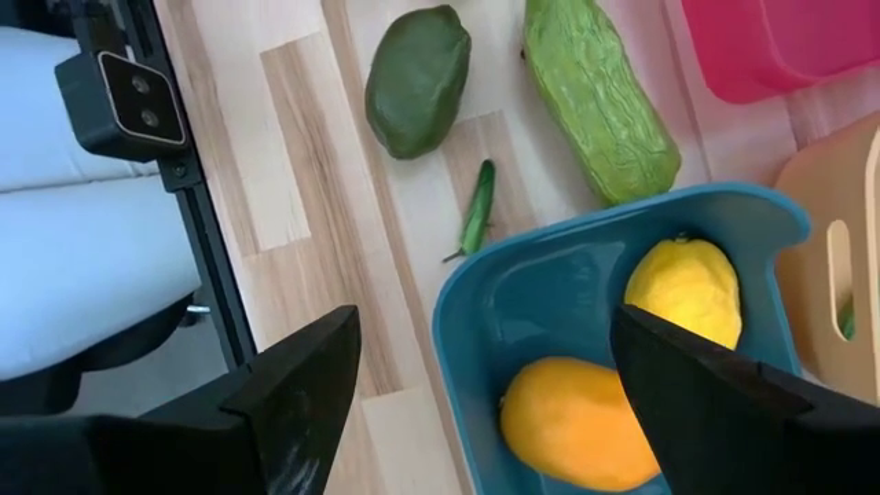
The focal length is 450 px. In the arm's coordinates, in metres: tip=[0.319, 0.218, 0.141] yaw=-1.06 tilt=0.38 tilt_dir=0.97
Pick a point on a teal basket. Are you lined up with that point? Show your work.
Teal basket: at (530, 296)
Going straight down, the gripper lands at: (510, 279)
Gap right in the image ≈ 0.011 m
Gap up in the image ≈ -0.009 m
Image right, in the arm's axes = (cos(yaw), sin(yaw)) = (cos(-1.06), sin(-1.06)) = (0.489, -0.872)
Image up, in the arm's axes = (-sin(yaw), cos(yaw)) = (0.872, 0.489)
Move = gap right × image right + gap up × image up = 0.011 × (0.489, -0.872) + (-0.009) × (0.872, 0.489) = (-0.002, -0.014) m
New position = tip + move = (0.319, 0.218) + (-0.002, -0.014) = (0.317, 0.204) m
Length of the move = √((-0.002)² + (-0.014)²) = 0.014 m
Lined up (within 0.02 m)? 0.014 < 0.02, so yes
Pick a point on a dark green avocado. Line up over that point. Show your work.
Dark green avocado: at (417, 80)
Going straight down, the gripper lands at: (510, 279)
Gap right in the image ≈ -0.040 m
Gap up in the image ≈ 0.095 m
Image right, in the arm's axes = (cos(yaw), sin(yaw)) = (cos(-1.06), sin(-1.06)) = (0.489, -0.872)
Image up, in the arm's axes = (-sin(yaw), cos(yaw)) = (0.872, 0.489)
Move = gap right × image right + gap up × image up = -0.040 × (0.489, -0.872) + 0.095 × (0.872, 0.489) = (0.063, 0.081) m
New position = tip + move = (0.319, 0.218) + (0.063, 0.081) = (0.382, 0.299) m
Length of the move = √(0.063² + 0.081²) = 0.103 m
Lined up already (within 0.02 m)? 0.103 ≥ 0.02, so no
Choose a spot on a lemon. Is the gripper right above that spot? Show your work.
Lemon: at (682, 286)
Going straight down, the gripper lands at: (510, 279)
Gap right in the image ≈ 0.077 m
Gap up in the image ≈ 0.002 m
Image right, in the arm's axes = (cos(yaw), sin(yaw)) = (cos(-1.06), sin(-1.06)) = (0.489, -0.872)
Image up, in the arm's axes = (-sin(yaw), cos(yaw)) = (0.872, 0.489)
Move = gap right × image right + gap up × image up = 0.077 × (0.489, -0.872) + 0.002 × (0.872, 0.489) = (0.039, -0.066) m
New position = tip + move = (0.319, 0.218) + (0.039, -0.066) = (0.358, 0.152) m
Length of the move = √(0.039² + (-0.066)²) = 0.077 m
Lined up (within 0.02 m)? 0.077 ≥ 0.02, so no
